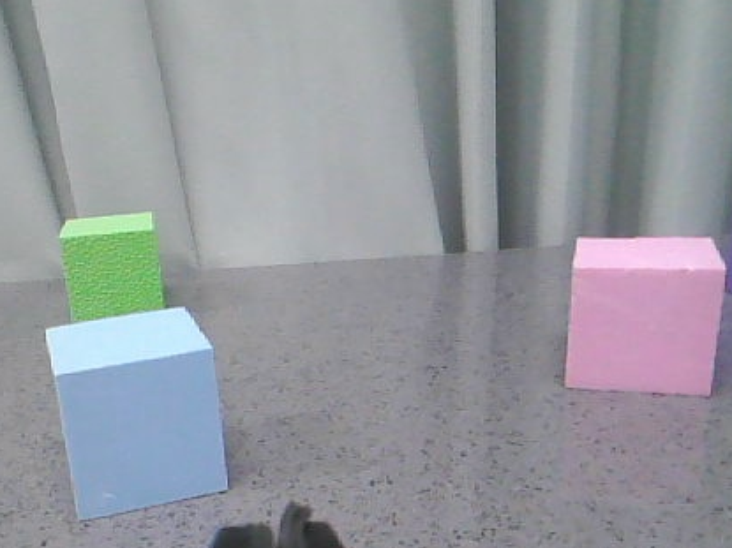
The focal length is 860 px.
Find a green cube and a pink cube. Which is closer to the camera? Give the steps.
Green cube: pixel (113, 268), depth ≈ 56.0 cm
Pink cube: pixel (646, 295), depth ≈ 39.0 cm
Depths: 39.0 < 56.0
Closer: pink cube
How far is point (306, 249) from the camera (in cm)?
69.4
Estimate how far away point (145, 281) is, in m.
0.567
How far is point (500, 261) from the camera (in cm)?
65.5
